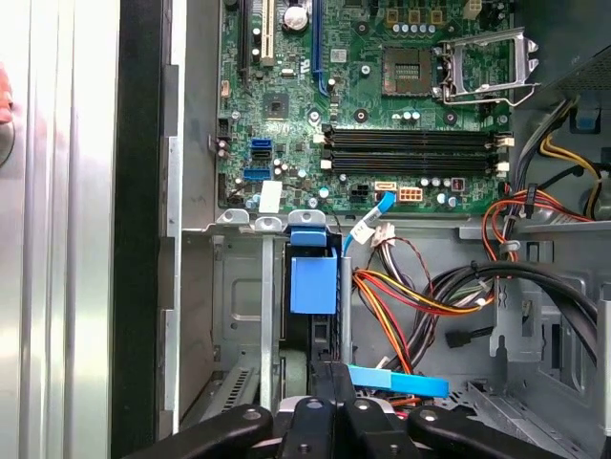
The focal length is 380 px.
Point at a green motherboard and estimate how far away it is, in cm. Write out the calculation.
Position in the image: (329, 81)
Opposite edges: (220, 107), (508, 107)
Size in pixels = 508 - 220 = 288 px
Actual size: about 24.1 cm
Depth = focal length * actual size / size in pixels = 380 * 24.1 / 288 = 31.8 cm
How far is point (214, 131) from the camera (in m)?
0.310
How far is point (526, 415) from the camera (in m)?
0.275
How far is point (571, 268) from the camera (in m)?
0.238
